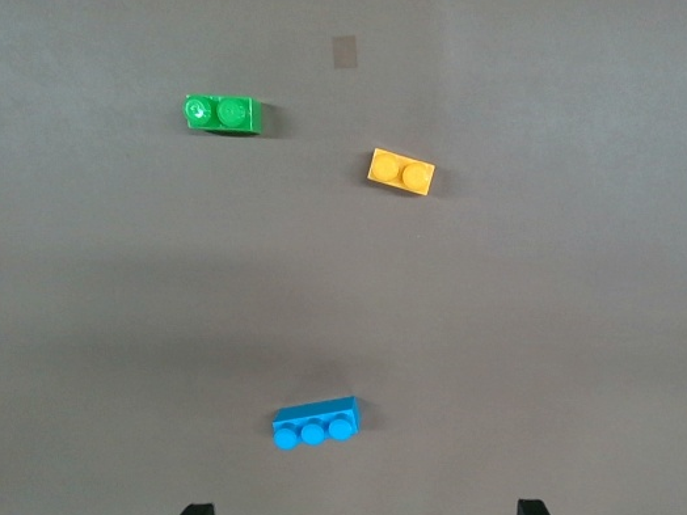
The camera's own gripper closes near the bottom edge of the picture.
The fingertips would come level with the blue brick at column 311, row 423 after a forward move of 16 inches.
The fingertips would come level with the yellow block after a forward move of 14 inches.
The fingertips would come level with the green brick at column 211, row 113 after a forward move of 13 inches.
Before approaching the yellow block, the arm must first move 0 inches right and 7 inches up.
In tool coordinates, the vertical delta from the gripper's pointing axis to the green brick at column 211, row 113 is 9 inches up.
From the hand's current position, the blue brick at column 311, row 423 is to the left.
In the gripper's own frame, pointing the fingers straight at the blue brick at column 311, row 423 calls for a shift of 4 inches left and 4 inches down.
